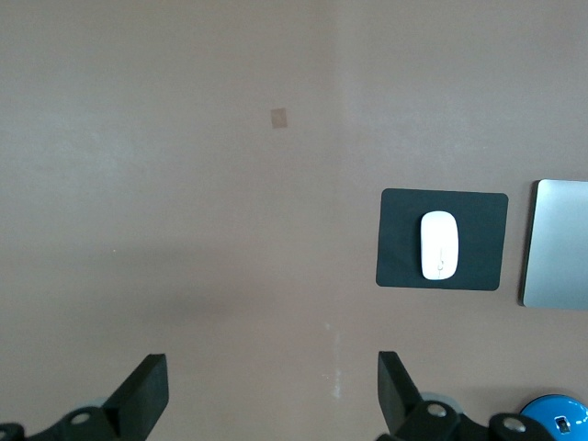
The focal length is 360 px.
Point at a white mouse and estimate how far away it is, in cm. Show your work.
Location: (439, 241)
Edges: (439, 211), (439, 279)
Span in the image = 279 - 211 = 68 px
Physical span ≈ 10.9 cm
Distance = focal length · physical span / span in the image = 360 · 10.9 / 68 = 57.7 cm
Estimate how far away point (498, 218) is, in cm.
57.8
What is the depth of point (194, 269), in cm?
58.9
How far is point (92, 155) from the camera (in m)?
0.568
